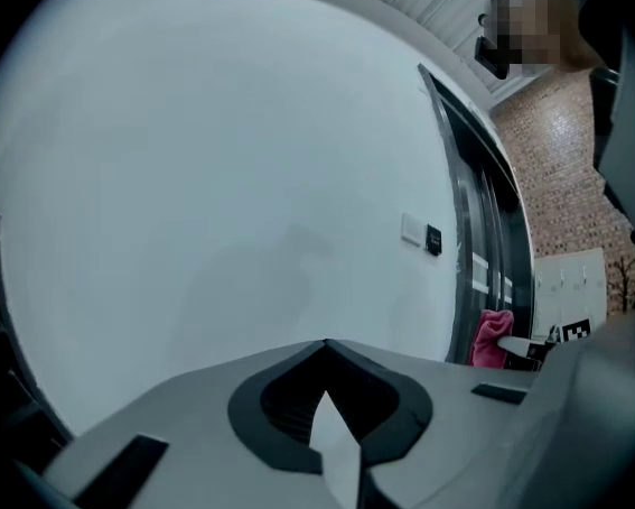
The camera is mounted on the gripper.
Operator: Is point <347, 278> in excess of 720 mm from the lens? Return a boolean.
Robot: False
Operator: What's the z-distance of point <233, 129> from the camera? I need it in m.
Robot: 0.334 m.
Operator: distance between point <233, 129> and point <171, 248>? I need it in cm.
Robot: 31.0 cm.
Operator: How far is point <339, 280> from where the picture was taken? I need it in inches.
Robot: 14.9 in.
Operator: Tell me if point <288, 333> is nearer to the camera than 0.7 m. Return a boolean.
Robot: True
